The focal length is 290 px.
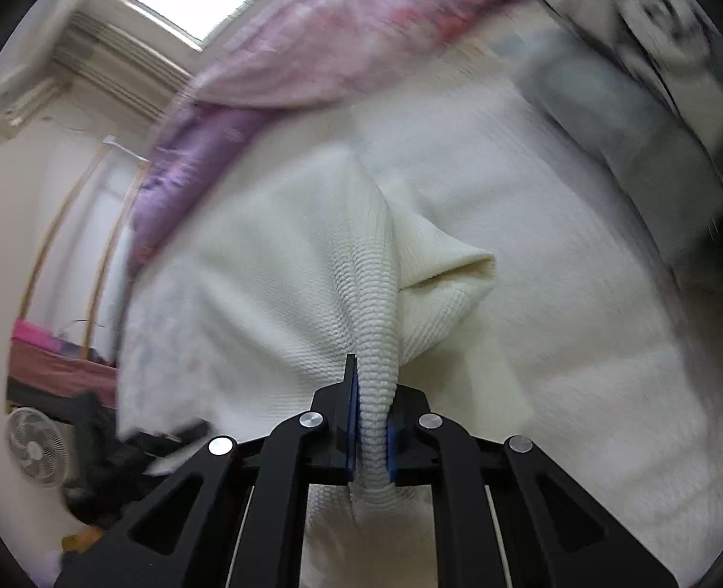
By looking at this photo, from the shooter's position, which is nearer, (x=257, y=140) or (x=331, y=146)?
(x=331, y=146)

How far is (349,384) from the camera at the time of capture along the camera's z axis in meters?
0.100

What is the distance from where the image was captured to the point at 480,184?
258mm

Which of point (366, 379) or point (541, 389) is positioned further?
point (541, 389)

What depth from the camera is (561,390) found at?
0.553 feet

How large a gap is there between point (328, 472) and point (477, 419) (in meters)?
0.169

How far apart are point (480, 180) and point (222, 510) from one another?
30.7 centimetres

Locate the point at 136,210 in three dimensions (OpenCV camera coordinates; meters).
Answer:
(-0.813, -0.296, 0.789)

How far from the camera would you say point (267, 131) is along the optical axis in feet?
1.884

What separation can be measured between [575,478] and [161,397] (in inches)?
25.55

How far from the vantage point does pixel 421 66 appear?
360mm

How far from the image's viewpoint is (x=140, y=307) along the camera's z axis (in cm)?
71.5

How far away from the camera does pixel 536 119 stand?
237mm

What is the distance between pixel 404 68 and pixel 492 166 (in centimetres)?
26.8

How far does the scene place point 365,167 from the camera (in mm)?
359

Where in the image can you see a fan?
(35,447)

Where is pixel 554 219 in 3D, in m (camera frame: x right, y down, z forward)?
(0.167, -0.064, 0.206)

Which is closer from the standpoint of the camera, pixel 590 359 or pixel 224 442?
pixel 224 442
